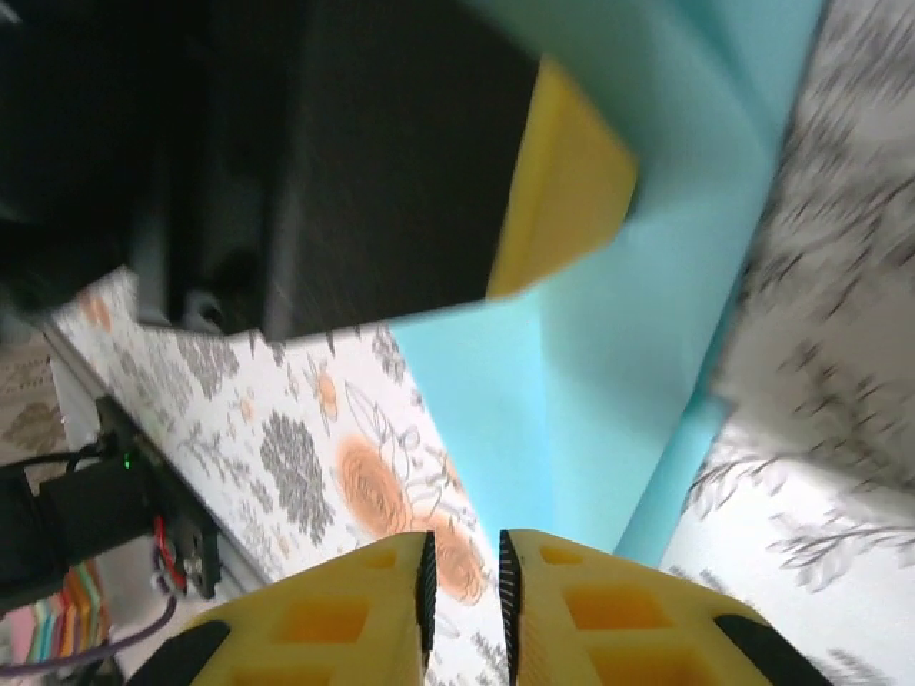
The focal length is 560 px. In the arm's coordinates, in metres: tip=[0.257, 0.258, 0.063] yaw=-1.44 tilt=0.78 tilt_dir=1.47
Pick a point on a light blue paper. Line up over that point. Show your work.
Light blue paper: at (558, 389)
Spot straight below the gripper: (620, 451)
Offset right in the picture: about -0.018 m
Offset up in the picture: about 0.010 m
Picture right, in the arm's axes = (cos(yaw), sin(yaw)) = (cos(-1.44), sin(-1.44)) = (0.130, -0.991)
Picture up, in the arm's axes = (-sin(yaw), cos(yaw)) = (0.991, 0.130)
Move = offset right * picture right + offset up * picture up = -0.018 * (0.130, -0.991) + 0.010 * (0.991, 0.130) = (0.008, 0.019) m
Target = tip + move = (0.257, 0.258) + (0.008, 0.019) = (0.265, 0.277) m
Length of the move = sqrt(0.008^2 + 0.019^2) = 0.021 m
Already lined up (within 0.02 m)? 0.021 >= 0.02, so no
